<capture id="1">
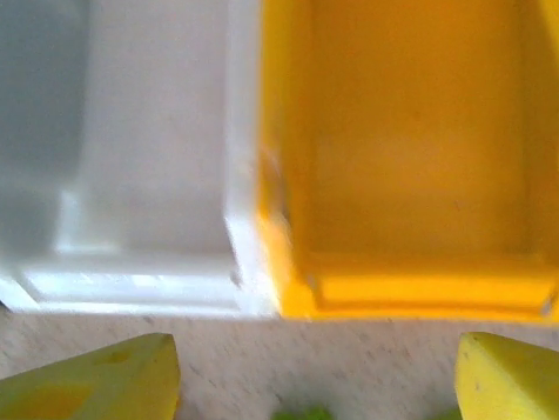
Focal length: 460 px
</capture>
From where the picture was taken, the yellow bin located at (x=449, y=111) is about 21.0 cm away.
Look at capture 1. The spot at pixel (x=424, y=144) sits 21.1 cm from the camera.
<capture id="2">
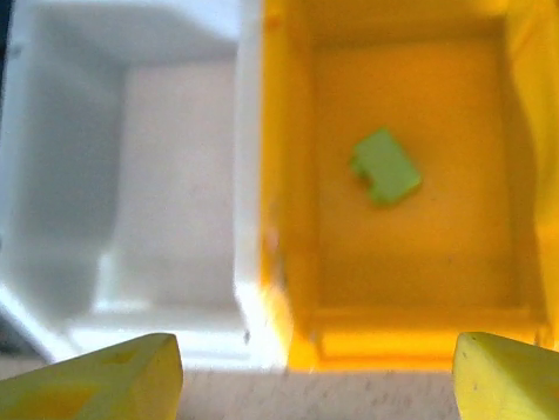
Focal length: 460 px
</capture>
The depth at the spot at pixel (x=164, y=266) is 26.6 cm.
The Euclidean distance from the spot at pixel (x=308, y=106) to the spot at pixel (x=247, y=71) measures 5.3 cm.
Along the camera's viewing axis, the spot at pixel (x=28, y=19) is 21.5 cm out.
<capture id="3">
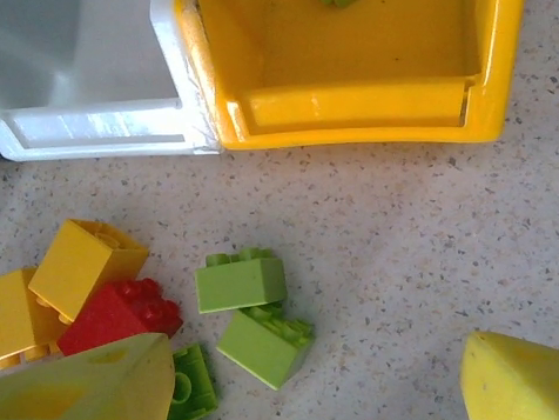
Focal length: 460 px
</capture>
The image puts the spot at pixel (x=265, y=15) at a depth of 23.6 cm.
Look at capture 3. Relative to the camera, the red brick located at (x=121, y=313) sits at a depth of 21.3 cm.
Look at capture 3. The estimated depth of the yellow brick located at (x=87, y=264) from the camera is 22.2 cm.
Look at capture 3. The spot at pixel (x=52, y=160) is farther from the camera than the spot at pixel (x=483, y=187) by 7.1 cm.
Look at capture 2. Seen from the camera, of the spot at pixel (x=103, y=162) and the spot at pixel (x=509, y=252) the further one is the spot at pixel (x=103, y=162).
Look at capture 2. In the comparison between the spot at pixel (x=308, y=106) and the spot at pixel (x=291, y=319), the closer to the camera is the spot at pixel (x=291, y=319).
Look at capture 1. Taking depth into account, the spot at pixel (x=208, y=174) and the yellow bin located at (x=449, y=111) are 12.0 cm apart.
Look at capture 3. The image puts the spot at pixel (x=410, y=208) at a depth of 21.1 cm.
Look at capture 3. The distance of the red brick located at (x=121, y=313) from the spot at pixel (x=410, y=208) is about 14.0 cm.
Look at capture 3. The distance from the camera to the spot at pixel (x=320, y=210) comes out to 22.4 cm.
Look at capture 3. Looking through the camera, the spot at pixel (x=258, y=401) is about 22.3 cm away.
